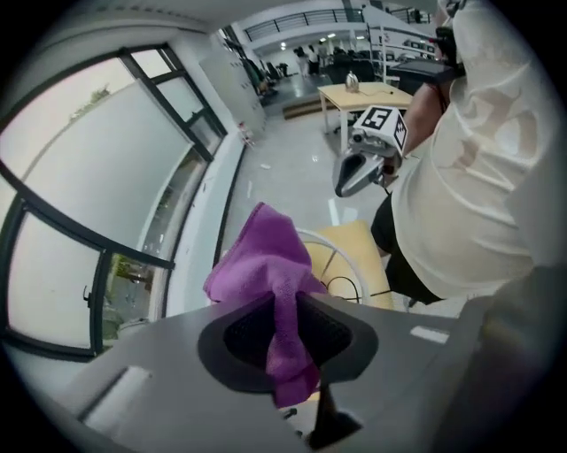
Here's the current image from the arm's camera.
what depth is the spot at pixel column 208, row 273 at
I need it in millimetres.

1272 mm

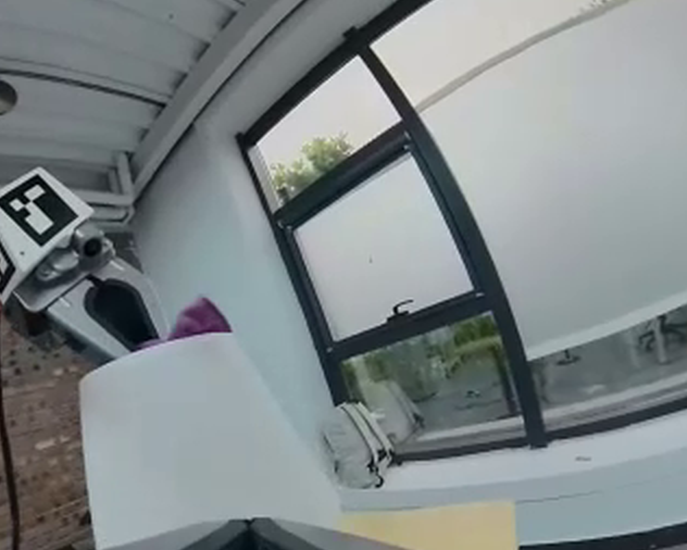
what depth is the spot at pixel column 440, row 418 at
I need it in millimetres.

1581 mm

